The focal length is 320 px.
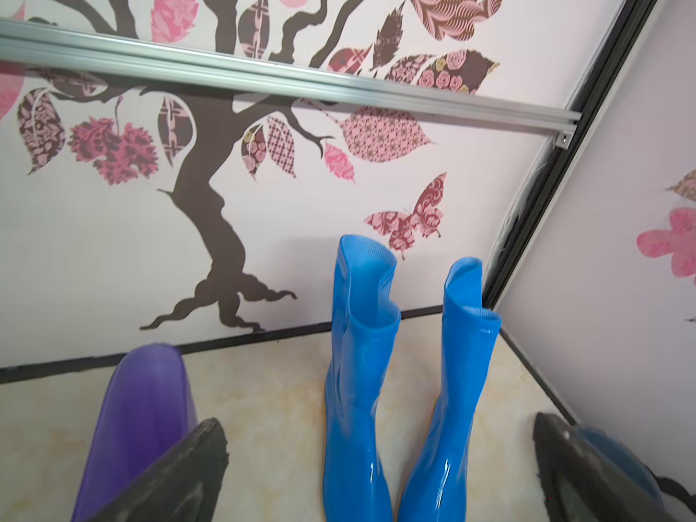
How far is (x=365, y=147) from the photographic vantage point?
528mm

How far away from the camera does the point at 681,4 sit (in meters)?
0.44

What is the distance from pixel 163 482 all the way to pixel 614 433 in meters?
0.76

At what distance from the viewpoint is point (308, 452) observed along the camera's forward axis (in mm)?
474

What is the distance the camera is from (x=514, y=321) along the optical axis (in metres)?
0.78

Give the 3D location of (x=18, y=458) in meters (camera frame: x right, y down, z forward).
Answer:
(-0.399, 0.225, 0.428)

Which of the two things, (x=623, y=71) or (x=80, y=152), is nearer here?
(x=80, y=152)

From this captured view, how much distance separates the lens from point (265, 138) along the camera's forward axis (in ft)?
1.56

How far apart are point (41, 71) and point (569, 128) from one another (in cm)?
77.7

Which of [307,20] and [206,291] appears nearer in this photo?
[307,20]

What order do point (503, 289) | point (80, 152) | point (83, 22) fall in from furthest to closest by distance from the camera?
point (503, 289) → point (80, 152) → point (83, 22)

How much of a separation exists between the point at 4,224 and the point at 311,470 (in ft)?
1.62

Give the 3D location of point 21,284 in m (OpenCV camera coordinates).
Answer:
(-0.447, 0.031, 0.484)

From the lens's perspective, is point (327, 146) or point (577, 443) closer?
point (577, 443)

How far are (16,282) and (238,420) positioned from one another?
34.9 cm

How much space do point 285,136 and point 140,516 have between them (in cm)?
47.1

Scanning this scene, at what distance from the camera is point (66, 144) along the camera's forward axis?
0.41 meters

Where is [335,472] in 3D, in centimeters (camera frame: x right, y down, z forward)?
(-1.5, 25.6, 42.1)

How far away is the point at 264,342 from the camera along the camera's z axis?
0.62m

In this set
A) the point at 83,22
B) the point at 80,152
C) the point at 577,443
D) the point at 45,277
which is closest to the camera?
the point at 577,443

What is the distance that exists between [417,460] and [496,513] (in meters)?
0.12

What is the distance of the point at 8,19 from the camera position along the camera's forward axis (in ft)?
1.11

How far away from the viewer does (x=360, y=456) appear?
40.7 cm
